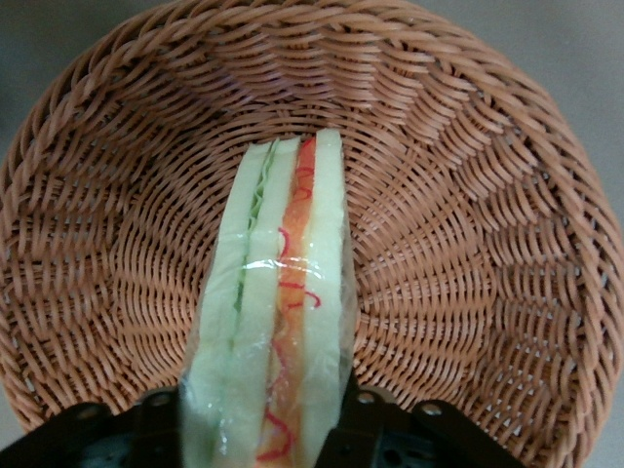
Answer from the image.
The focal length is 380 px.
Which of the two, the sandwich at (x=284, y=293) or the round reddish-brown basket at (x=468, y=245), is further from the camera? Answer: The round reddish-brown basket.
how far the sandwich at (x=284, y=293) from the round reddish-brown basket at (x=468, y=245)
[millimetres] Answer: 115 mm.
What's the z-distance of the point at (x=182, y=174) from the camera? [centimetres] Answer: 20.5 cm.
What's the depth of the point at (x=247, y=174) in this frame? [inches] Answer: 6.6 in.
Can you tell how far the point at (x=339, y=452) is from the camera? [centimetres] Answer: 8.5 cm.
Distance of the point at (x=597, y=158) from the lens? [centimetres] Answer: 19.5 cm.
